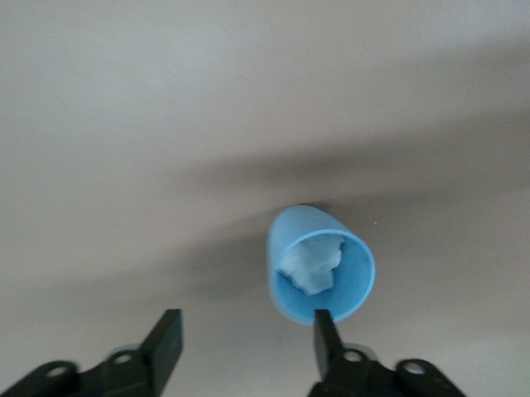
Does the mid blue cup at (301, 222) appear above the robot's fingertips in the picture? Yep.
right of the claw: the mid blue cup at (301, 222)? yep
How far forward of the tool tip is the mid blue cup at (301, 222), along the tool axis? About 10.9 cm along the axis.
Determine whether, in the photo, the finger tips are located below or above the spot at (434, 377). In the photo, the finger tips are above the spot at (434, 377).
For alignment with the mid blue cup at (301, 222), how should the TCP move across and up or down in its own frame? Go 3.8 cm right and 3.5 cm up.
